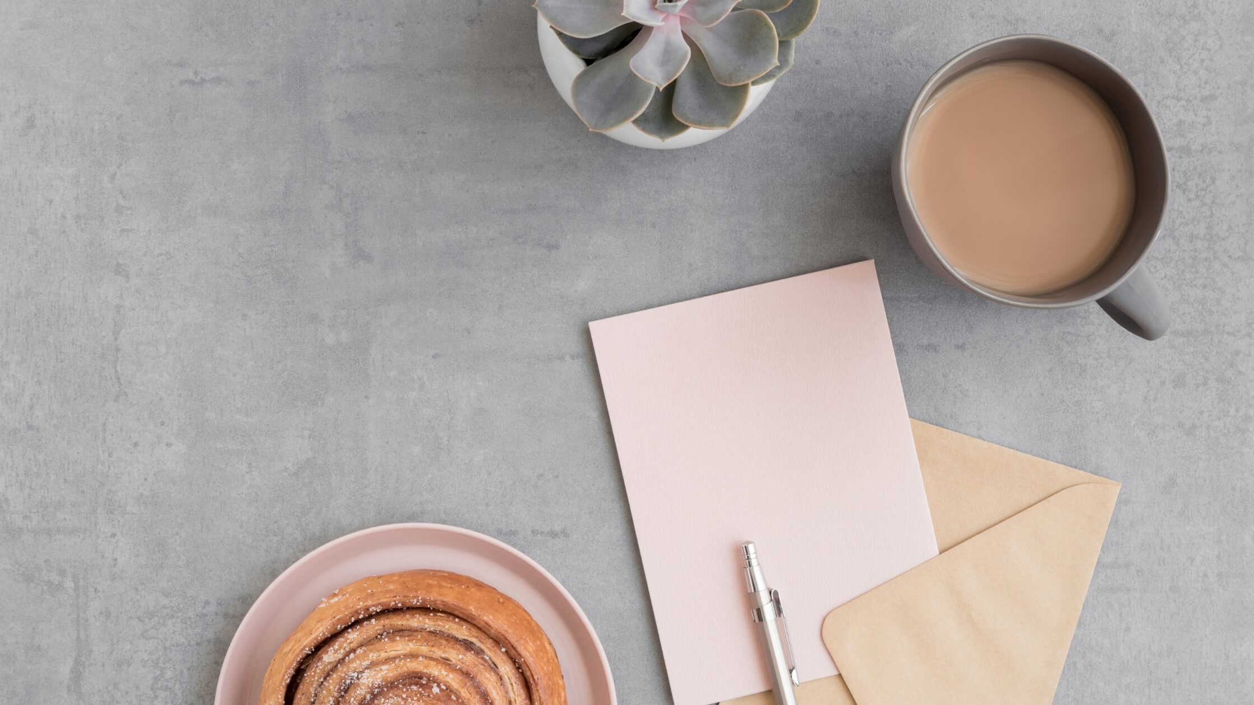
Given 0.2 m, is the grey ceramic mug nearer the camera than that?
no
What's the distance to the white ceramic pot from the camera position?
0.346 m
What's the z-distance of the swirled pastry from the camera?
0.346 m
